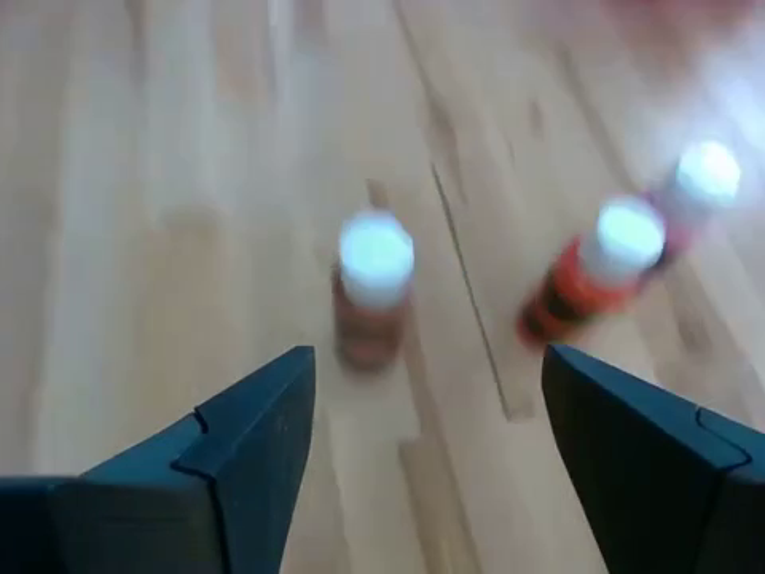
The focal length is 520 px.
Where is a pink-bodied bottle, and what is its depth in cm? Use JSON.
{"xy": [694, 193], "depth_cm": 21.2}
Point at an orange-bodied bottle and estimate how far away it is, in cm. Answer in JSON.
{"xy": [592, 281], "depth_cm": 21.2}
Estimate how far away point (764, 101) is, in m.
0.386
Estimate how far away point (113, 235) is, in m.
0.291
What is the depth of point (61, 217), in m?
0.294
